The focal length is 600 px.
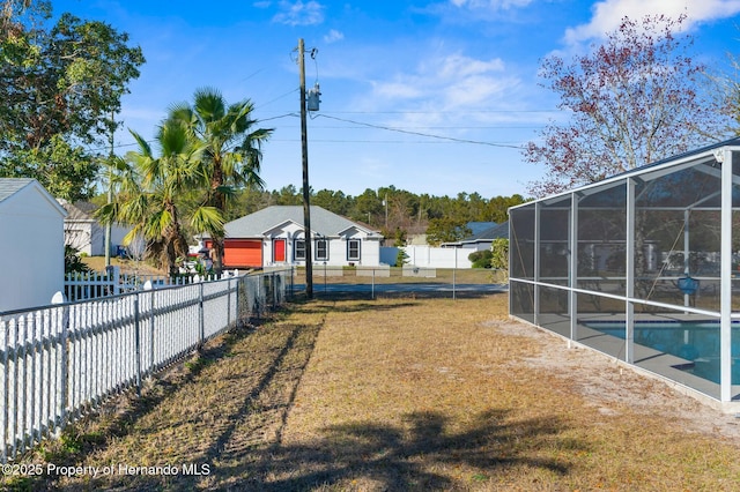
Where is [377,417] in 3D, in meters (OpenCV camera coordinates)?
(0.07, 1.71, 5.93)

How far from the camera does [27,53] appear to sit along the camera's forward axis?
1540 cm

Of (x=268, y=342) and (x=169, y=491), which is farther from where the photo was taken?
(x=268, y=342)

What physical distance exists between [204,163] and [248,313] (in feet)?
12.2

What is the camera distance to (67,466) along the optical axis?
14.4 ft

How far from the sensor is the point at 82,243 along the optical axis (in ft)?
121

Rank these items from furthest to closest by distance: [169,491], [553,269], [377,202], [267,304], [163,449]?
[377,202]
[267,304]
[553,269]
[163,449]
[169,491]

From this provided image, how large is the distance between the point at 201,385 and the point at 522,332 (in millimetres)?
7450

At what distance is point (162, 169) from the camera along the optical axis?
11.8 meters

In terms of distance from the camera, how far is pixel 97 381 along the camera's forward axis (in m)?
5.60

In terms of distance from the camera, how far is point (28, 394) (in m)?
4.44

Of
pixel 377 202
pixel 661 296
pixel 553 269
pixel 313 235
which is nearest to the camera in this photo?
pixel 661 296

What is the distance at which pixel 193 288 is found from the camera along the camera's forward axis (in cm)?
895

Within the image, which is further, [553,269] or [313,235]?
[313,235]

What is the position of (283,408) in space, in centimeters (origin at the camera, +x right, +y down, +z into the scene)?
(-90, 170, 624)

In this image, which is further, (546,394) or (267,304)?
(267,304)

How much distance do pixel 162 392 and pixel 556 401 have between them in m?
4.44

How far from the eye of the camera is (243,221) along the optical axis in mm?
41312

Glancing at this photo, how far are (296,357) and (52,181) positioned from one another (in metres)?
10.3

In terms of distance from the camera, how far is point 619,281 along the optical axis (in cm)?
1037

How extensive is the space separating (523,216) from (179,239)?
7.60m

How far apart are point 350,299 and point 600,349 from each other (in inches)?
441

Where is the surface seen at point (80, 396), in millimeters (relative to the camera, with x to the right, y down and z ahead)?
(-2563, 1335, 5277)
